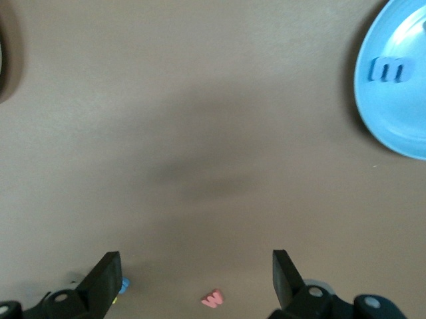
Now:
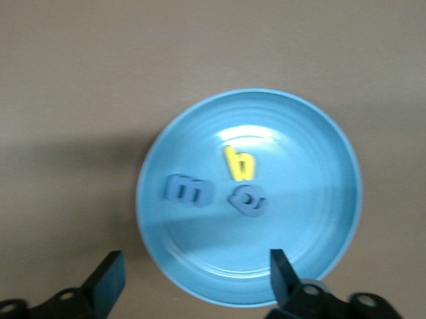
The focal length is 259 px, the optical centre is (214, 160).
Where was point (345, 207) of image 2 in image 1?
out of view
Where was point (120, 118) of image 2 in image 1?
[324, 19]
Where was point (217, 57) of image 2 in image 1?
out of view
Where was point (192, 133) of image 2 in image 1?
[396, 14]
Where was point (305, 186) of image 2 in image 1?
out of view
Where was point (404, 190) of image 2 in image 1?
out of view
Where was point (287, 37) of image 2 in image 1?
out of view
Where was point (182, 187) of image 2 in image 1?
[386, 66]
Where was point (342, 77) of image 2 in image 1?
out of view
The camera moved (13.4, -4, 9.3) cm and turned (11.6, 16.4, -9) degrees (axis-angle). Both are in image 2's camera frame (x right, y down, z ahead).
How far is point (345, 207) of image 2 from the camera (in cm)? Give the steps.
Same point in image 1: out of view, so can't triangulate
Depth ≈ 24.0 cm
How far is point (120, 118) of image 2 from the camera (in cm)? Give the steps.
Same point in image 1: (324, 19)
Lens distortion: small
With the camera's turn undone = (324, 19) rotated by (-11.6, -16.4, 9) degrees = (253, 99)
Disparity in x = 253 − 120 = 133 px
Pixels from centre = 253 − 214 = 39 px
Depth = (focal length × move right − pixels from centre × move ahead) / disparity = (259 × 13.4 − 39 × 9.3) / 133 = (3470.6 − 362.7) / 133 = 3107.9 / 133 = 23.4 cm
